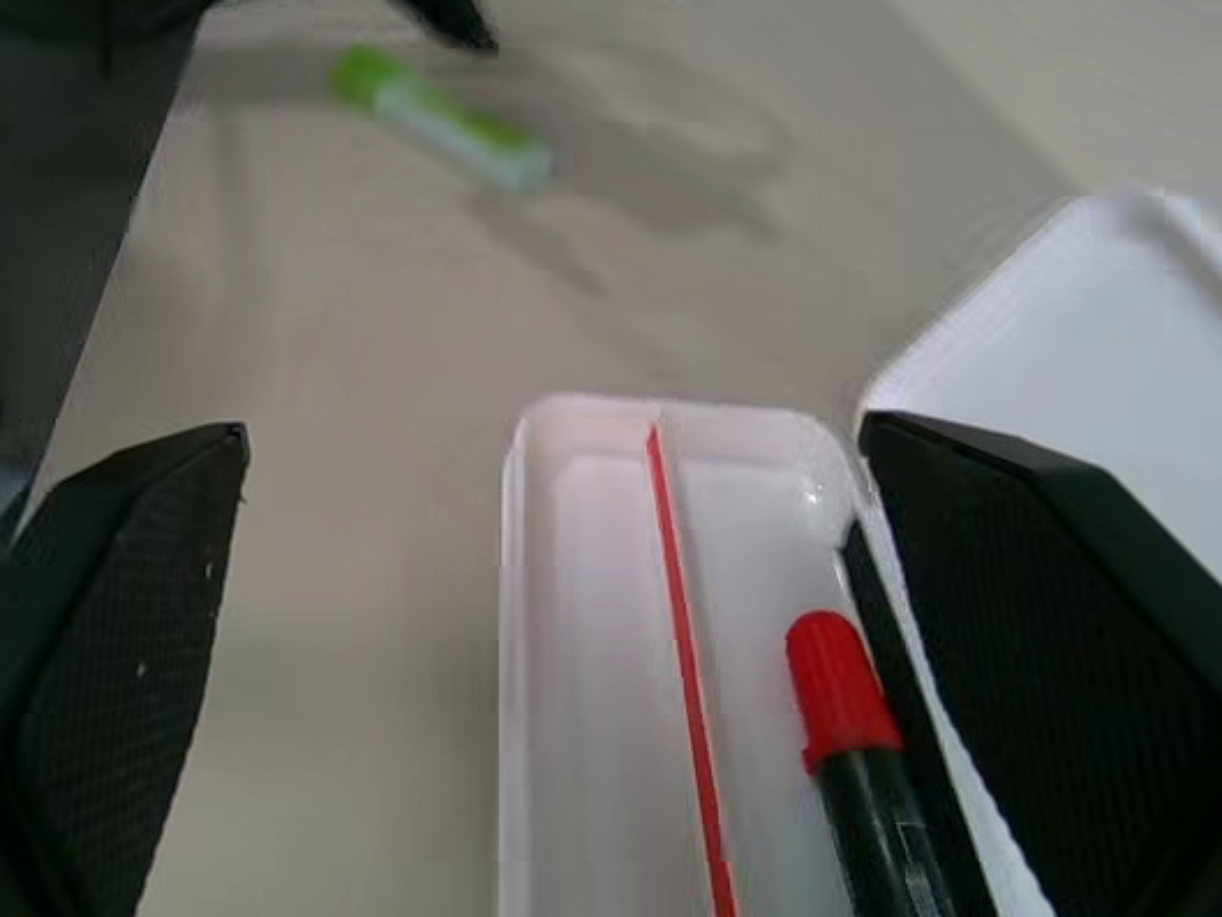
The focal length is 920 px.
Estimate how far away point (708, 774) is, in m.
0.195
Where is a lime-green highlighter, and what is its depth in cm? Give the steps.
Location: (377, 81)
Opposite edges: (340, 62), (548, 177)
Apparent span = √((548 − 340)² + (177 − 62)²) = 238 px
Actual span ≈ 10.0 cm
Depth = focal length × actual span / apparent span = 920 × 10.0 / 238 = 38.7 cm
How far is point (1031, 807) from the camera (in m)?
0.072
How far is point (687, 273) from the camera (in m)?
0.330
